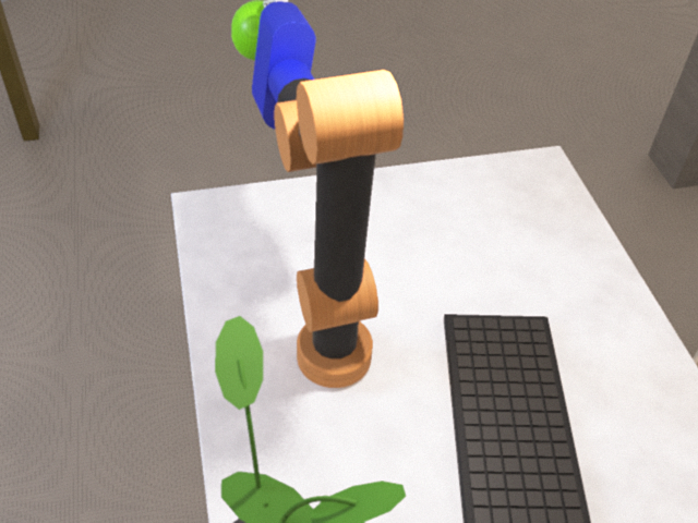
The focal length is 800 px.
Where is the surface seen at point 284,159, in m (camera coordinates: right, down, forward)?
(-0.065, -0.103, 0.802)

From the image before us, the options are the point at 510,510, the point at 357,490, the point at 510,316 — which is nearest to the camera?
the point at 357,490

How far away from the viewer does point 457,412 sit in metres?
0.89

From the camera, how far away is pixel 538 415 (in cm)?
88.9

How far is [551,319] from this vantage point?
100.4 centimetres

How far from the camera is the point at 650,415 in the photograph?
0.91 meters

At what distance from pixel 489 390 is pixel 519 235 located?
0.908 feet

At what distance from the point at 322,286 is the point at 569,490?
33.7cm

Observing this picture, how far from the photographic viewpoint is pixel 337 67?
8.429 feet

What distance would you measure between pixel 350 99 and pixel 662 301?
1.54 metres

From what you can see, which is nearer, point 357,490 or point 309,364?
point 357,490

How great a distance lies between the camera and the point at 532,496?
82.4 centimetres

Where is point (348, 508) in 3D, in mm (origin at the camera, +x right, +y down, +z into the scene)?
(0, 162, 522)

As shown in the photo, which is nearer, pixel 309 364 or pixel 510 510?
pixel 510 510

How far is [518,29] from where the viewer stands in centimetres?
276.1

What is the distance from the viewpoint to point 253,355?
603mm

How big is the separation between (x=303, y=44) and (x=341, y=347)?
33.7 cm
